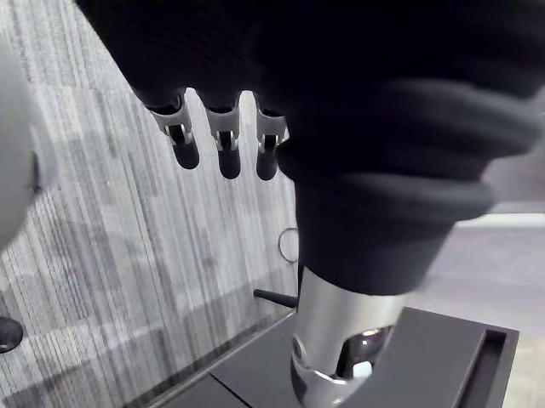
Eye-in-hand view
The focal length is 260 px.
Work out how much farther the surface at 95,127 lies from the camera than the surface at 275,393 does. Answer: 185 mm
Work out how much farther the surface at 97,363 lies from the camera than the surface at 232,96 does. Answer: 461 mm
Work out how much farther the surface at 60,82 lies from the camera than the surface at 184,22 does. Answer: 441 mm
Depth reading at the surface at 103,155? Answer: 557 mm
